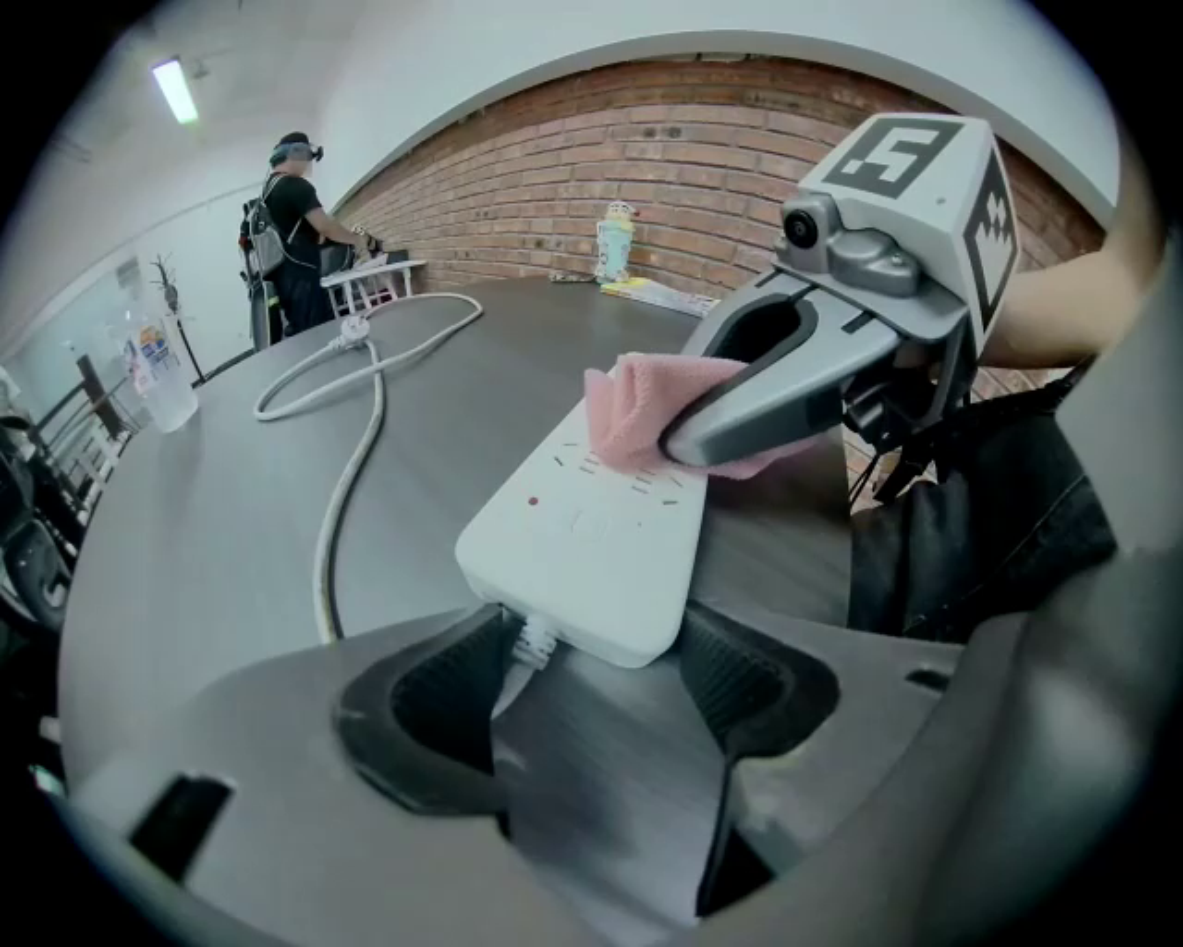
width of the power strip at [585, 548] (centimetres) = 8.3
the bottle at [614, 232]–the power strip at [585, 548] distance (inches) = 31.6
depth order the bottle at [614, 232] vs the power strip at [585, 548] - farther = bottle
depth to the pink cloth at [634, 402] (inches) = 4.1
